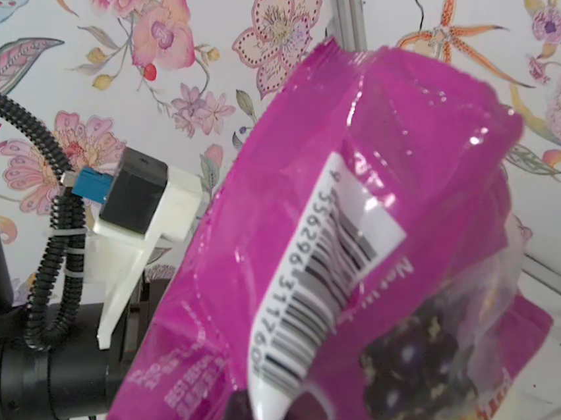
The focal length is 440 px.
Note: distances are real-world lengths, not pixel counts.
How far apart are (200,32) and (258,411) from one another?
1.871 feet

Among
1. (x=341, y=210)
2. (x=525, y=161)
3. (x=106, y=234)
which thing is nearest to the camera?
(x=341, y=210)

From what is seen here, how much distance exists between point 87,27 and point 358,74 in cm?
50.3

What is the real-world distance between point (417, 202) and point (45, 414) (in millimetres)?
221

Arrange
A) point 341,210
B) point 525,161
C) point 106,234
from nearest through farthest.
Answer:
point 341,210, point 106,234, point 525,161

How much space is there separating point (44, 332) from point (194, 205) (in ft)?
0.32

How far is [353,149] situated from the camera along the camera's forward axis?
0.09m

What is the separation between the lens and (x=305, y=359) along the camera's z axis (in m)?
0.08

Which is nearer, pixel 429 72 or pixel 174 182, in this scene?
pixel 429 72

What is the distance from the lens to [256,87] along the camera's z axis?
66.4 cm

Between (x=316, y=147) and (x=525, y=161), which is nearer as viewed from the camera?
(x=316, y=147)

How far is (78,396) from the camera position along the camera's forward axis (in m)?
0.23

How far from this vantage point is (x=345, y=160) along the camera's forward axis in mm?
87

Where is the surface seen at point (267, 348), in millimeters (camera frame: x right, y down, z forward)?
(-3, 22, 79)

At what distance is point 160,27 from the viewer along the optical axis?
0.54 metres

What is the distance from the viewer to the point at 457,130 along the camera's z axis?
94 millimetres

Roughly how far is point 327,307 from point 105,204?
15.8 cm

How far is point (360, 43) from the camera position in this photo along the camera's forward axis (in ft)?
2.31

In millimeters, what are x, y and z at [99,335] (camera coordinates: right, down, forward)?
(-94, 59, 229)

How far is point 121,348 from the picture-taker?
0.23 meters

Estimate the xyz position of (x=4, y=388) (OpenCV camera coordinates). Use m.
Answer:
(-0.134, 0.080, 0.214)

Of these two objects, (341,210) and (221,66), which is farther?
(221,66)

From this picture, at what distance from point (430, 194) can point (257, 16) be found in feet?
1.93
